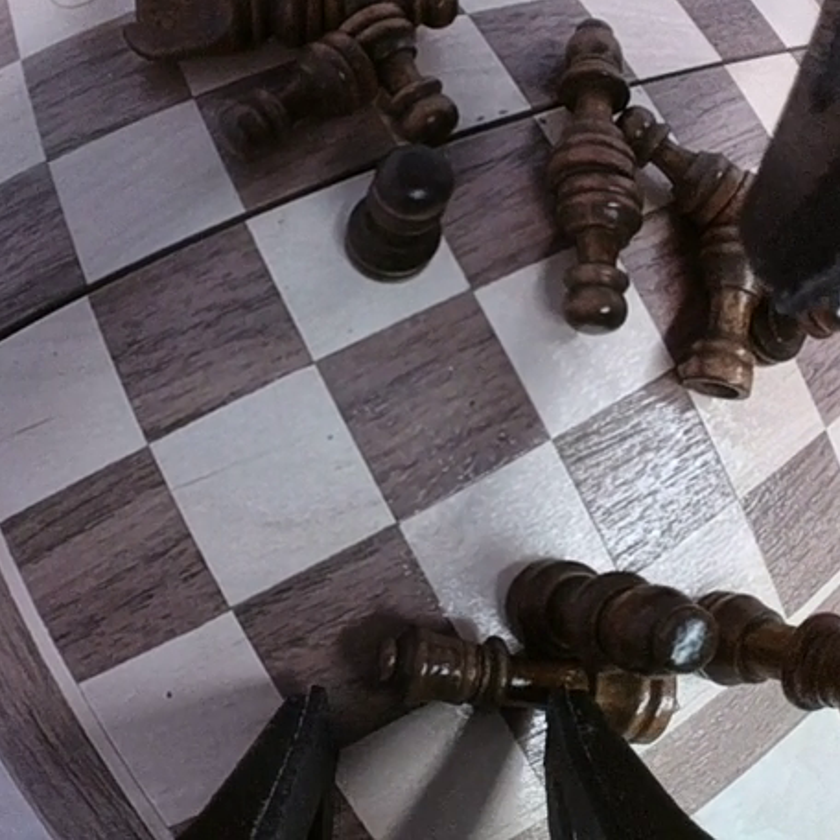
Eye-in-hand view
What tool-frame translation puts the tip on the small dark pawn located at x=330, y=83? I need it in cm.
1.8 centimeters left / 9.1 centimeters up / 5.2 centimeters forward
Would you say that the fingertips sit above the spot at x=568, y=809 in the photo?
yes
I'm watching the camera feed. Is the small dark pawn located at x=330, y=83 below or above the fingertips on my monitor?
above
